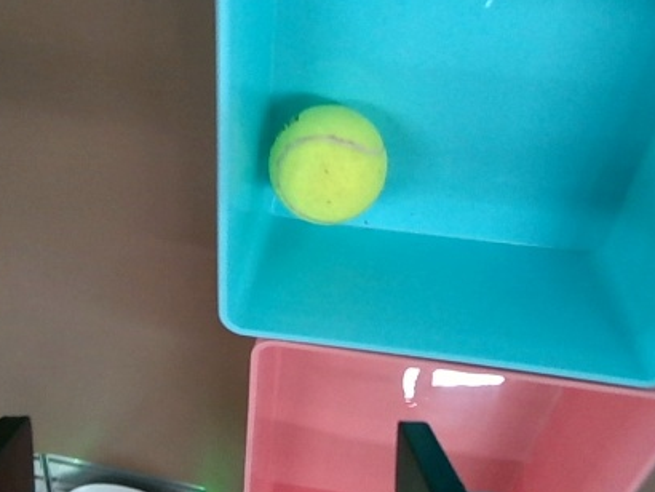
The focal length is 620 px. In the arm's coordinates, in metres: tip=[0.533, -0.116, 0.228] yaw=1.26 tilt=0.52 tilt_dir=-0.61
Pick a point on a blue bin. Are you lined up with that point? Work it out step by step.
Blue bin: pixel (535, 0)
Where the gripper would land: (295, 117)
Offset right in the picture ≈ 0.112 m
Offset up in the picture ≈ 0.053 m
Picture right, in the arm's axes = (cos(yaw), sin(yaw)) = (cos(1.26), sin(1.26)) = (0.306, 0.952)
Picture up, in the arm's axes = (-sin(yaw), cos(yaw)) = (-0.952, 0.306)
Move = offset right × picture right + offset up × picture up = 0.112 × (0.306, 0.952) + 0.053 × (-0.952, 0.306) = (-0.016, 0.123) m
New position = tip + move = (0.533, -0.116) + (-0.016, 0.123) = (0.517, 0.007) m
Distance to move = √((-0.016)² + 0.123²) = 0.124 m
Lined up (within 0.02 m)? 0.124 ≥ 0.02, so no
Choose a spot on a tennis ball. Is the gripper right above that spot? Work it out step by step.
Tennis ball: pixel (326, 160)
Where the gripper would land: (295, 117)
Offset right in the picture ≈ 0.017 m
Offset up in the picture ≈ -0.014 m
Picture right, in the arm's axes = (cos(yaw), sin(yaw)) = (cos(1.26), sin(1.26)) = (0.306, 0.952)
Picture up, in the arm's axes = (-sin(yaw), cos(yaw)) = (-0.952, 0.306)
Move = offset right × picture right + offset up × picture up = 0.017 × (0.306, 0.952) + (-0.014) × (-0.952, 0.306) = (0.019, 0.012) m
New position = tip + move = (0.533, -0.116) + (0.019, 0.012) = (0.552, -0.104) m
Distance to move = √(0.019² + 0.012²) = 0.022 m
Lined up (within 0.02 m)? 0.022 ≥ 0.02, so no
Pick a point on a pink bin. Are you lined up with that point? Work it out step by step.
Pink bin: pixel (567, 448)
Where the gripper would land: (295, 117)
Offset right in the picture ≈ 0.200 m
Offset up in the picture ≈ -0.250 m
Picture right, in the arm's axes = (cos(yaw), sin(yaw)) = (cos(1.26), sin(1.26)) = (0.306, 0.952)
Picture up, in the arm's axes = (-sin(yaw), cos(yaw)) = (-0.952, 0.306)
Move = offset right × picture right + offset up × picture up = 0.200 × (0.306, 0.952) + (-0.250) × (-0.952, 0.306) = (0.299, 0.114) m
New position = tip + move = (0.533, -0.116) + (0.299, 0.114) = (0.832, -0.002) m
Distance to move = √(0.299² + 0.114²) = 0.320 m
Lined up (within 0.02 m)? 0.320 ≥ 0.02, so no
